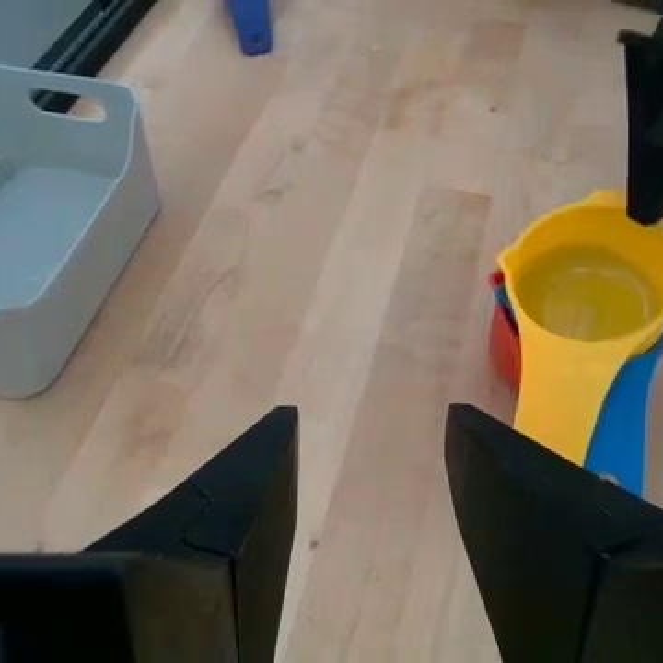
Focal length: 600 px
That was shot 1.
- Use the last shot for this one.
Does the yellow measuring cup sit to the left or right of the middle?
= right
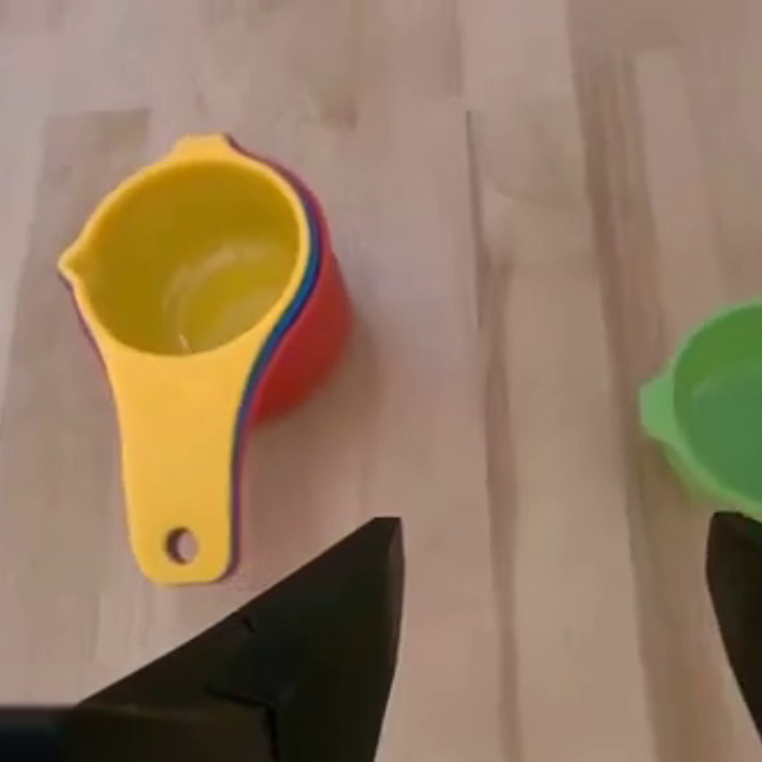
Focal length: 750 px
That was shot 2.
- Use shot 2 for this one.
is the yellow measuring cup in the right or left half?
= left
